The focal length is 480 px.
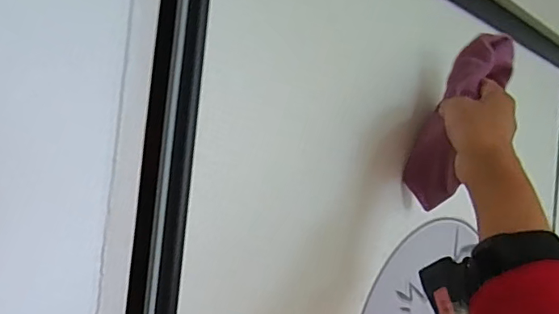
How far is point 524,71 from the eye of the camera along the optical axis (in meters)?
0.81

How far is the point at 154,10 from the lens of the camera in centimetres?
30.5

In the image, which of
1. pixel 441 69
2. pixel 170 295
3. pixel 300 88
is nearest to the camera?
pixel 170 295

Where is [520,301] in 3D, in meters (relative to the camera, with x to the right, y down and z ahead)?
(0.138, 0.082, 0.275)

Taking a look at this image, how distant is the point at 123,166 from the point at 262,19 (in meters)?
0.24

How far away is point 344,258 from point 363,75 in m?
0.18

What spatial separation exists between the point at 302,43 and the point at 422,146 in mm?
159

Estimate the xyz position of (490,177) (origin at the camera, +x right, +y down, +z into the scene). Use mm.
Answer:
(152, 15, 347)

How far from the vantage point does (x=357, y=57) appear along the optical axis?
47.9 centimetres

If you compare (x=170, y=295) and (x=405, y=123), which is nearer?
(x=170, y=295)

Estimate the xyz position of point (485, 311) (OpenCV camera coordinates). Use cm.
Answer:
(12.4, 9.3, 28.9)

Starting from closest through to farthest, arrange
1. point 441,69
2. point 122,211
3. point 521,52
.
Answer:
point 122,211 < point 441,69 < point 521,52

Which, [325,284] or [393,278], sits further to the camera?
[393,278]

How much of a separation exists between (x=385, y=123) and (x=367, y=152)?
37 millimetres

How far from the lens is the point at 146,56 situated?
0.996ft

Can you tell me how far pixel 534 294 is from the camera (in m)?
0.27

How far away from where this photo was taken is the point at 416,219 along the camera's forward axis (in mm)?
507

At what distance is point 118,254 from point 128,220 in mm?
21

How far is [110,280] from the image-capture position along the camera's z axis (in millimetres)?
295

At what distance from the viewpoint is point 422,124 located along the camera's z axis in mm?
503

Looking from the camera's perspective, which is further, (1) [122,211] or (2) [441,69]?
(2) [441,69]

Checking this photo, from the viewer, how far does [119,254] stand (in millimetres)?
298

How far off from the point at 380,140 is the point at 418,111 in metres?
0.07
